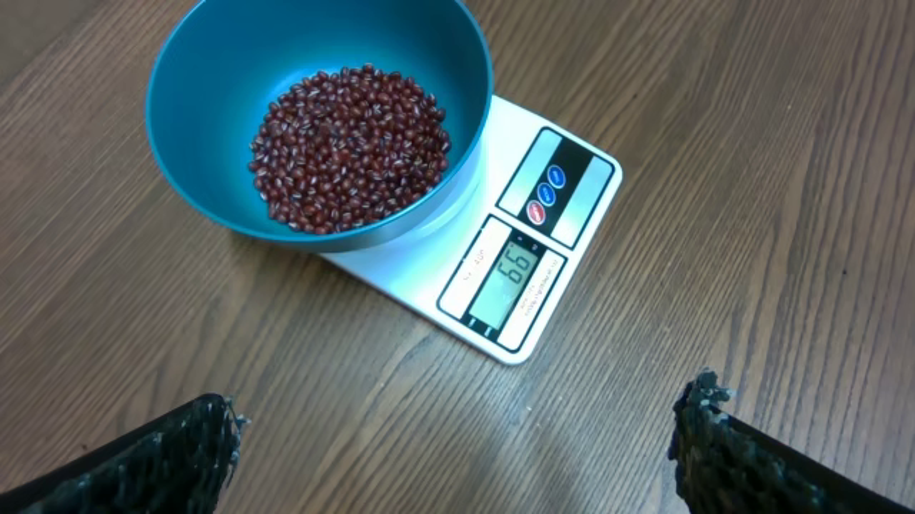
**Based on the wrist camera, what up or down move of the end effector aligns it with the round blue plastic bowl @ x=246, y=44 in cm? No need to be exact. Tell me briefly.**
Looks like 7cm up.

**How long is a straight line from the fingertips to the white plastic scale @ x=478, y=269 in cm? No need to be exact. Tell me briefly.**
18cm away.

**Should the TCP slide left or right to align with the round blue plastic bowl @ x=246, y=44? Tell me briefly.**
Should be left.

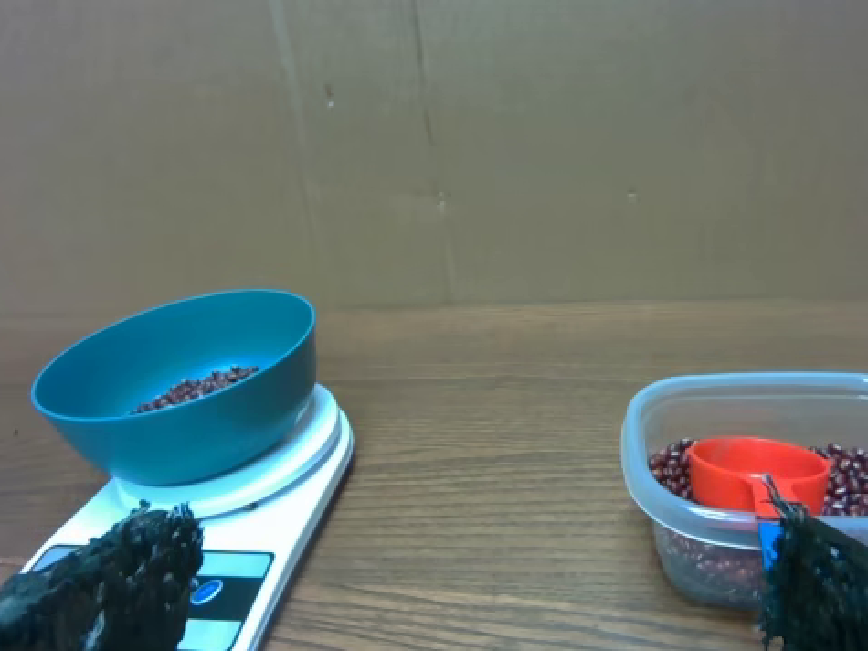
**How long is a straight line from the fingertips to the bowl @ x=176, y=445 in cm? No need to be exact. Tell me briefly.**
28cm away.

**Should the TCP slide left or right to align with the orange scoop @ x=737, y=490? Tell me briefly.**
Should be right.

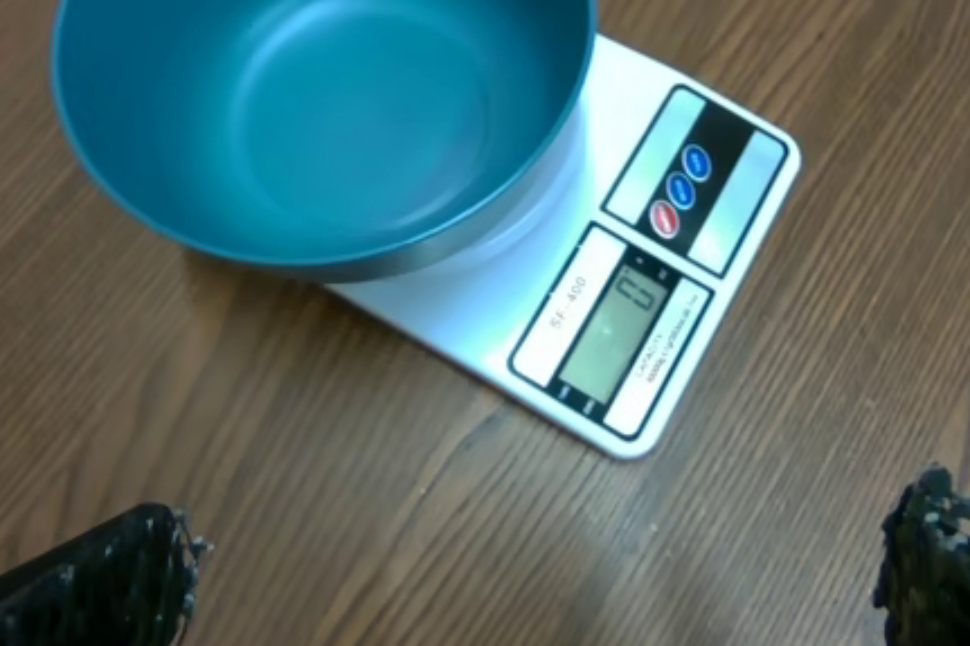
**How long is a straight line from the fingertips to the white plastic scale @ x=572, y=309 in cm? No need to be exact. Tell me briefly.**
18cm away.

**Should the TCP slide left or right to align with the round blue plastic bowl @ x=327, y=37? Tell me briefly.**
Should be left.

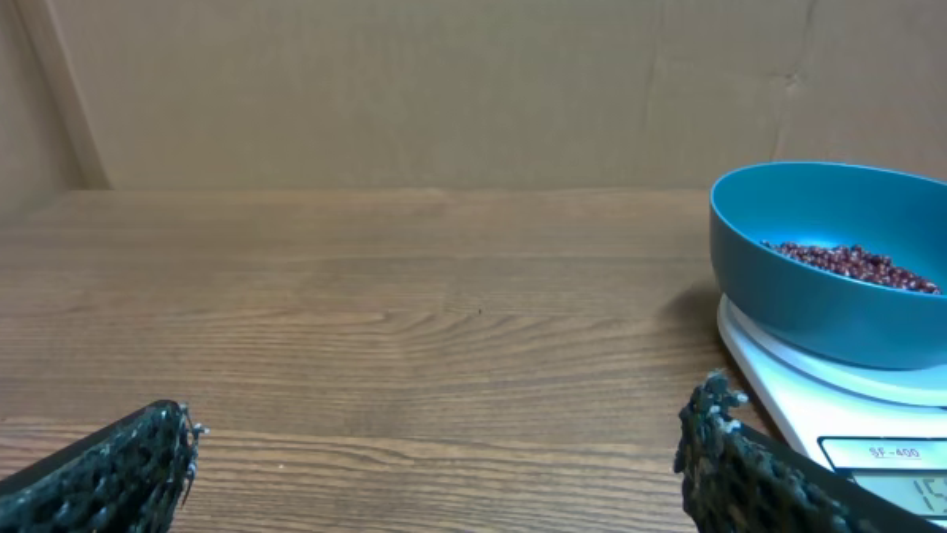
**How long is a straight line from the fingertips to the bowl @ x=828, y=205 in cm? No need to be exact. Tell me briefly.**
40cm away.

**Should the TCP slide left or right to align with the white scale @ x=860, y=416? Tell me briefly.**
Should be right.

